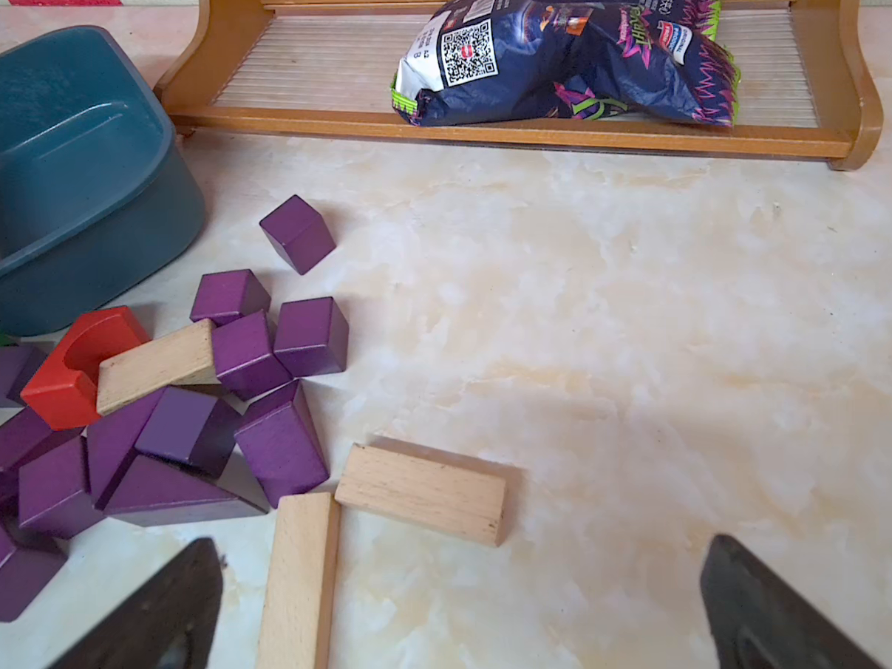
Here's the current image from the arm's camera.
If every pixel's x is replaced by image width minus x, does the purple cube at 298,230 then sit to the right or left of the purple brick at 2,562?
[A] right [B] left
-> B
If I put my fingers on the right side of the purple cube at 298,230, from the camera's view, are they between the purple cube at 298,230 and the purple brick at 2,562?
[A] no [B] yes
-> A
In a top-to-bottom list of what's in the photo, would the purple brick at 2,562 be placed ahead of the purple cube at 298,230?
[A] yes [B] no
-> B
